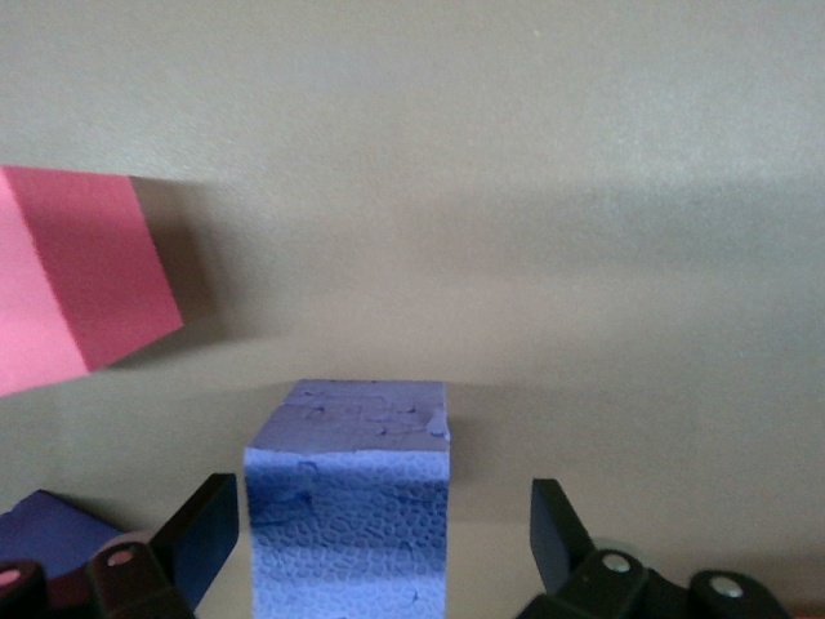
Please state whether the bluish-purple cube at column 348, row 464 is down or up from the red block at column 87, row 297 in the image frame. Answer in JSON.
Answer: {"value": "down"}
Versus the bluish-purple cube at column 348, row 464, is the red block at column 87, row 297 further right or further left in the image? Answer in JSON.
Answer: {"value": "left"}
